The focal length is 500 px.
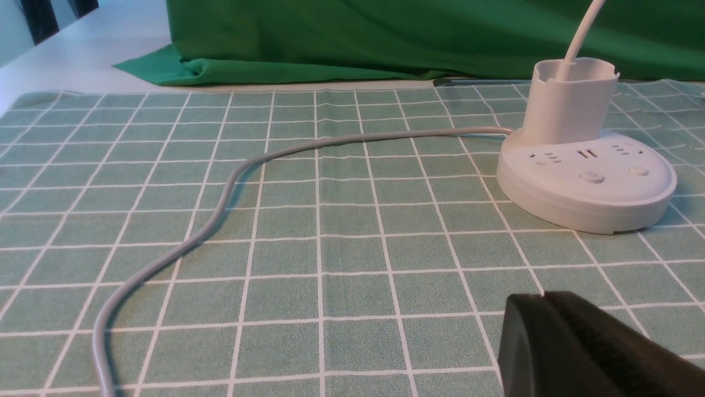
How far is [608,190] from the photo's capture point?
0.370m

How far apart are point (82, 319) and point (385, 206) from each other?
225 mm

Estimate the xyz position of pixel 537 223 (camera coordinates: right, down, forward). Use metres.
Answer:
(0.142, 0.015, 0.387)

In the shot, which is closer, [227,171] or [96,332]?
[96,332]

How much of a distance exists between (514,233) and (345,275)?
0.135m

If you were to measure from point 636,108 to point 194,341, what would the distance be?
1.705ft

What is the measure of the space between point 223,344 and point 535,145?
11.53 inches

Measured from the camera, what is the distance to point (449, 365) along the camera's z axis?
0.280 m

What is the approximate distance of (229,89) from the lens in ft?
1.948

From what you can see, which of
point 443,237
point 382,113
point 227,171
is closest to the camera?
point 443,237

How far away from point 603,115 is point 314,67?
13.03 inches

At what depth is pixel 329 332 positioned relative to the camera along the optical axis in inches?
11.69

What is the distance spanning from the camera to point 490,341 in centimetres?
29.3

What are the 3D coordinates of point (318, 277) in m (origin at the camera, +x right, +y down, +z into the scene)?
(-0.025, 0.049, 0.336)

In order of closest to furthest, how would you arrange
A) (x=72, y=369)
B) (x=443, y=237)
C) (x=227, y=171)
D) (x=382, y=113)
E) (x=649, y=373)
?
(x=649, y=373) → (x=72, y=369) → (x=443, y=237) → (x=227, y=171) → (x=382, y=113)

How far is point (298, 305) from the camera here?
0.314 meters

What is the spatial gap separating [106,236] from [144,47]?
446 mm

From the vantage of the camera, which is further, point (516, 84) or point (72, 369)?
point (516, 84)

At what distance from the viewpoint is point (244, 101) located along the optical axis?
568 mm

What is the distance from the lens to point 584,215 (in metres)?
0.372

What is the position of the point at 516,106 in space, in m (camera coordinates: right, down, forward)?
(0.182, -0.111, 0.561)

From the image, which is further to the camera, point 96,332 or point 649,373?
point 96,332

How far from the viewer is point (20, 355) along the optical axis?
281 mm
